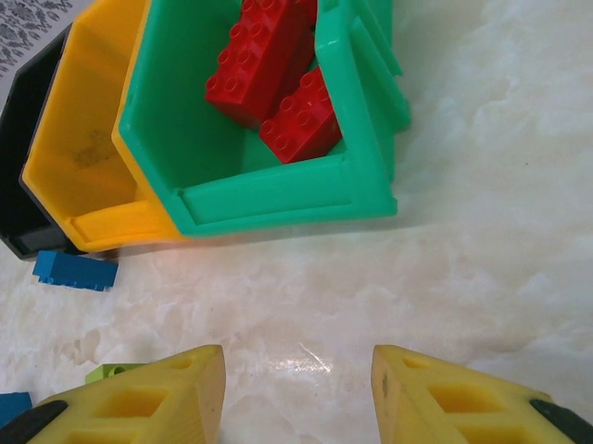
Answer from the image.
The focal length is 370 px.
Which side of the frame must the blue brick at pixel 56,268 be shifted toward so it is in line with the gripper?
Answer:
right
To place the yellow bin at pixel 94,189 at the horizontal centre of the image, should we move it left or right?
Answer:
right
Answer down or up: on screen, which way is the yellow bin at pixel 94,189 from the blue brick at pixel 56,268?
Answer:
up
